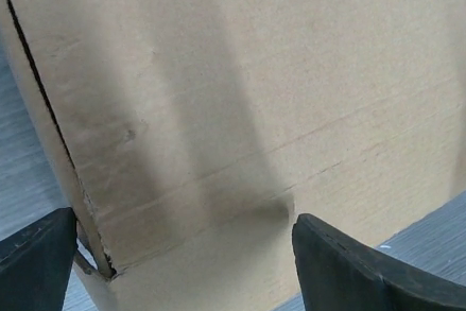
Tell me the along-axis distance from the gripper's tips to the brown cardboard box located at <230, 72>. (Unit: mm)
Roughly 34 millimetres.
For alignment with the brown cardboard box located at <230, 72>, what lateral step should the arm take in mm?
Right by 17 millimetres.
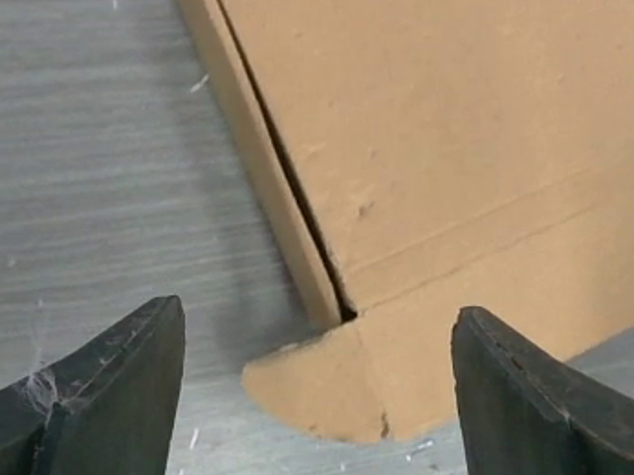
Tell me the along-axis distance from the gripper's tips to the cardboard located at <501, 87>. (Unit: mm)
Roughly 168 millimetres.
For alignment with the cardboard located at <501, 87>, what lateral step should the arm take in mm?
Right by 81 millimetres.
